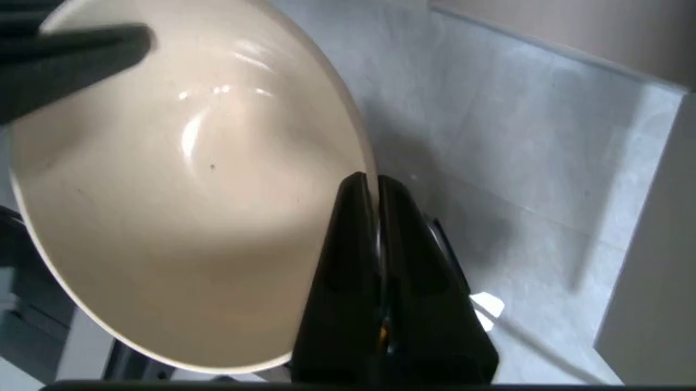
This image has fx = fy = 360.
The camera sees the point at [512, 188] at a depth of 26.5 inches.
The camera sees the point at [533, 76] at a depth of 25.3 inches.
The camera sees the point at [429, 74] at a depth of 27.0 inches.
